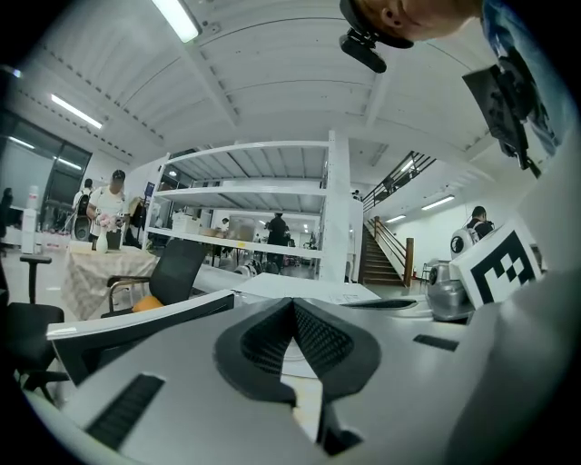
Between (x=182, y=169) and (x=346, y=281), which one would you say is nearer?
(x=182, y=169)

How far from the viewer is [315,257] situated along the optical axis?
840 millimetres

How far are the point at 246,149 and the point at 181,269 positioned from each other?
3.452ft

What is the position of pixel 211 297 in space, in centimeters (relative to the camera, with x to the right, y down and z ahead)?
(-16.9, 13.8, 25.0)

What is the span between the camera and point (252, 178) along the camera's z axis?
1.658 metres

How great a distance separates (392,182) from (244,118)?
4.845 m

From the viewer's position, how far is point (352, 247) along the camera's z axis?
123.89 inches

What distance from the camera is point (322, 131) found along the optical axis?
1565mm

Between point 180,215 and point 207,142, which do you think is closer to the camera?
point 180,215

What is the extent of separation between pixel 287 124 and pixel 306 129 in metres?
0.278

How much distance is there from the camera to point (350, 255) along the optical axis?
10.310 feet

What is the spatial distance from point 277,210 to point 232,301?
129.8 cm

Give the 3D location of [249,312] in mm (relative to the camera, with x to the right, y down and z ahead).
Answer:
(-28, 53, 81)

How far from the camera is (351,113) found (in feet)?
4.658

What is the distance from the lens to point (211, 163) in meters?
1.314

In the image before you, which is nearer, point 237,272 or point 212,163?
point 212,163

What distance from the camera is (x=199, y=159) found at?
1.207 m
